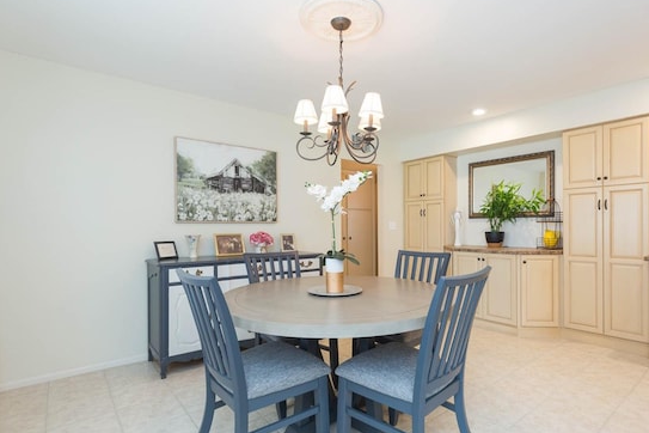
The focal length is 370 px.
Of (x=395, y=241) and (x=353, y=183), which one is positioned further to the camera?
(x=395, y=241)

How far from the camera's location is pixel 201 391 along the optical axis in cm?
252

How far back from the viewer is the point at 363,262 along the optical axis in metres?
6.13

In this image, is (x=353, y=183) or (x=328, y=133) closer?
(x=353, y=183)

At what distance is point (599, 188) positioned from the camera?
10.8 ft

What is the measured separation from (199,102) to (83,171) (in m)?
1.15

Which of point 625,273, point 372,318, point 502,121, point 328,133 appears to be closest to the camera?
point 372,318

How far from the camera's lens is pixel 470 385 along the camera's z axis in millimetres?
2500

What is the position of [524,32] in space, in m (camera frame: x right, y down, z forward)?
(1.27, -1.16, 2.30)

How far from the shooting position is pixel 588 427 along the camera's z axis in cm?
192

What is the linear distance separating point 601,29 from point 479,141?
78.6 inches

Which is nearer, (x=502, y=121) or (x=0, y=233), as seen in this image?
(x=0, y=233)

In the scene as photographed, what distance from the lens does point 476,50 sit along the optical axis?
2.54m

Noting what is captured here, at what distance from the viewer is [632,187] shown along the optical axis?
308 cm

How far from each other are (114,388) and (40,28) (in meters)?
2.40

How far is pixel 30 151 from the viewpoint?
2776 mm

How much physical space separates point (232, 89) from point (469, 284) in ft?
8.92

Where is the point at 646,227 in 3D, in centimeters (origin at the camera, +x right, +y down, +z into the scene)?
(277, 10, 300)

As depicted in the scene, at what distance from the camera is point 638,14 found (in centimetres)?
209

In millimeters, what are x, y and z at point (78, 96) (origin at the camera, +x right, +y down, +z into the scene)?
(-1891, -922, 2965)

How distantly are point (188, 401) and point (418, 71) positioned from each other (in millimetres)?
2888

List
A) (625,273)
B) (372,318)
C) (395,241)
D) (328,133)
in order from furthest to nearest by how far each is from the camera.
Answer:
(395,241) → (625,273) → (328,133) → (372,318)

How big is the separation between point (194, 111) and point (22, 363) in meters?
2.37
